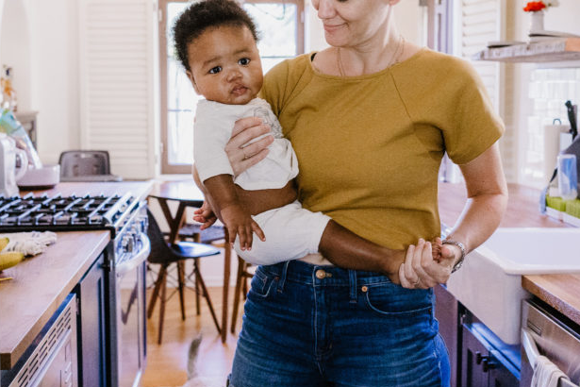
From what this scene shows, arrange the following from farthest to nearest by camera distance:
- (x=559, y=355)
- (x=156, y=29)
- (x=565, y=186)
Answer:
(x=156, y=29)
(x=565, y=186)
(x=559, y=355)

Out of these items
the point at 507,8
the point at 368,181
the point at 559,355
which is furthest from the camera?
the point at 507,8

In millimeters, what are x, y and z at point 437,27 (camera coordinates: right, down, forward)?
(1032, -1161, 5031)

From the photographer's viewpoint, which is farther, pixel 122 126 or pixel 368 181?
pixel 122 126

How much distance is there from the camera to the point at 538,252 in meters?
2.35

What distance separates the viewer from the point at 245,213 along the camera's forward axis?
1.33 metres

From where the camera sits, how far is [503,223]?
2.54 m

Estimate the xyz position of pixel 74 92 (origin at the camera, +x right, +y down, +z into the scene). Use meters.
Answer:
(-1.72, -0.82, 5.90)

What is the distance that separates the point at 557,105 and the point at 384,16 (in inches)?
89.9

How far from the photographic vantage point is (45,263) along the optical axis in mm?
1976

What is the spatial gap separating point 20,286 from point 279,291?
76 centimetres

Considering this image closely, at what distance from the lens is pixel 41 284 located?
175 centimetres

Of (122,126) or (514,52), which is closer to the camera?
(514,52)

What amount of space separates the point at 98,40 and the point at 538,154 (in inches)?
141

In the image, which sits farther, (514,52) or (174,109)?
(174,109)

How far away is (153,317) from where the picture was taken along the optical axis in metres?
4.90

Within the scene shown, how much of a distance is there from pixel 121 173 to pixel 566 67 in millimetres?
3685

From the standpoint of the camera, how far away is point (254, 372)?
1.30m

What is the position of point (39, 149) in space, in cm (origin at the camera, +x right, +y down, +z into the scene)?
(-199, -35, 588)

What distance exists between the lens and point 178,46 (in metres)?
1.45

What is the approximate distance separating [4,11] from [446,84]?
5.12 metres

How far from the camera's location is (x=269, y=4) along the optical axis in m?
5.87

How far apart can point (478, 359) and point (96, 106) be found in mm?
4342
